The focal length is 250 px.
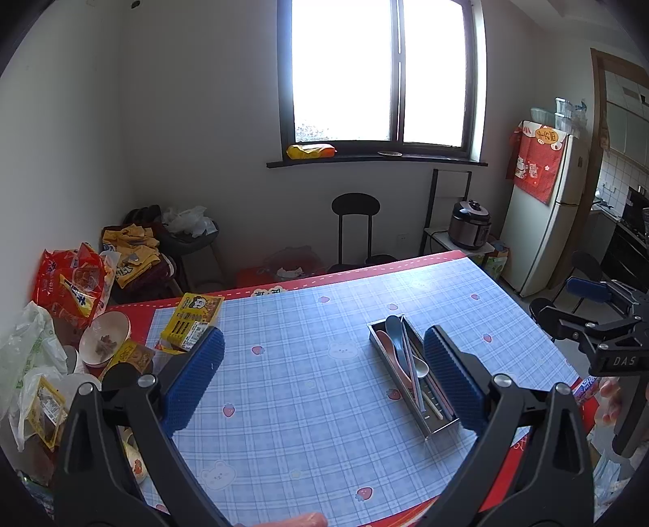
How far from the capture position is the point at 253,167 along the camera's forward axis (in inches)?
46.43

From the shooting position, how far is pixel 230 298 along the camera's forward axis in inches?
26.06

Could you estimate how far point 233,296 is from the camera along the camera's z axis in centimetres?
67.2

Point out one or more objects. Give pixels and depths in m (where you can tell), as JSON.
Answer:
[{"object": "metal tray", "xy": [434, 427]}, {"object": "bowl", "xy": [106, 337]}, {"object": "counter", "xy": [292, 405], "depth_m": 0.415}]

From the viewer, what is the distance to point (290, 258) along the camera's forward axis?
1458 millimetres

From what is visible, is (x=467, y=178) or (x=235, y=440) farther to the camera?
(x=467, y=178)

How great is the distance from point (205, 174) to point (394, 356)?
117.9cm

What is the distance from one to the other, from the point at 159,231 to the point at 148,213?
14.6cm

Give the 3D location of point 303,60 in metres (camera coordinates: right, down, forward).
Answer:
(-0.112, -1.078, 1.026)

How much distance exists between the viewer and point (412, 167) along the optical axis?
1405mm

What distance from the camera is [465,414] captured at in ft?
0.222

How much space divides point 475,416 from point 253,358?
516 mm

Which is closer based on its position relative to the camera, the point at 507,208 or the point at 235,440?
the point at 235,440

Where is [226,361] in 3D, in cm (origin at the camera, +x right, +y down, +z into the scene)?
(-21.6, 22.5, 49.4)

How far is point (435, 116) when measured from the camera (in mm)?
1401

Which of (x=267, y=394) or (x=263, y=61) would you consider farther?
(x=263, y=61)

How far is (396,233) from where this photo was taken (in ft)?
5.388

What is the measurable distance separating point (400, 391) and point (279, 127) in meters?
1.214
